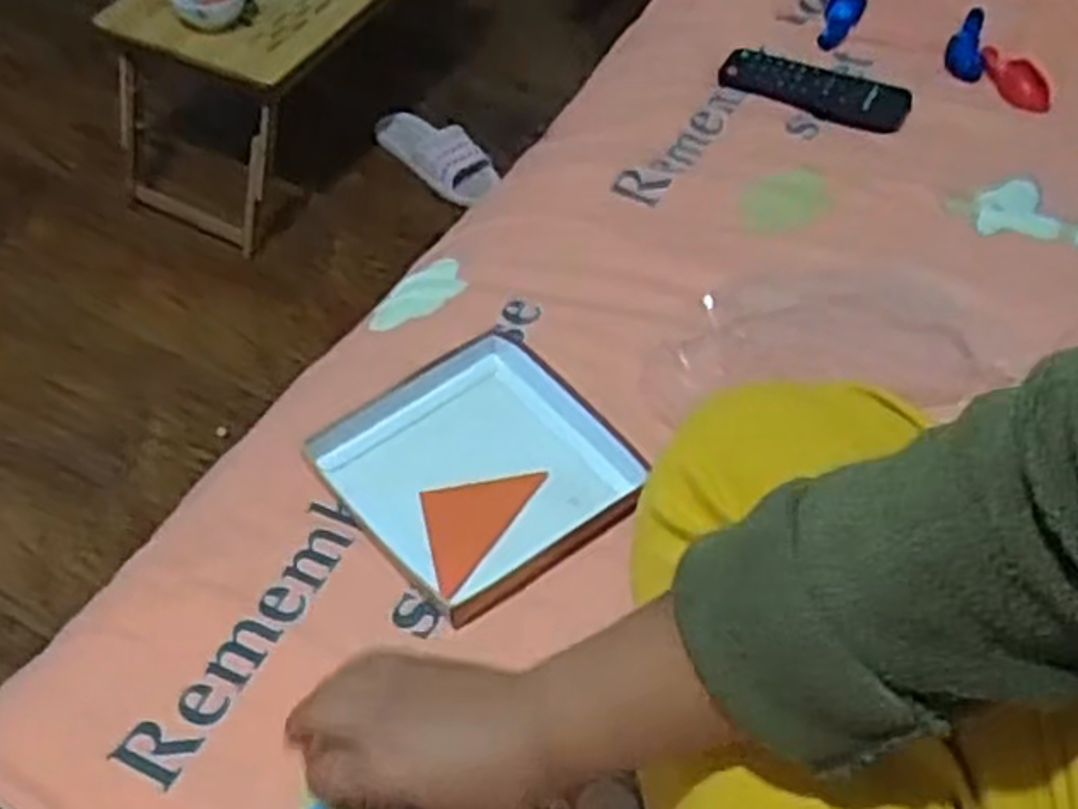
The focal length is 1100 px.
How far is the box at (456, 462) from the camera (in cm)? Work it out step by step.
Opposite edges: (375, 542), (583, 398)
Physical span ≈ 16.6 cm
Span in pixels = √((583 − 375)² + (542 − 398)²) = 253 px
Depth = focal length × physical span / span in pixels = 1100 × 16.6 / 253 = 72.2 cm
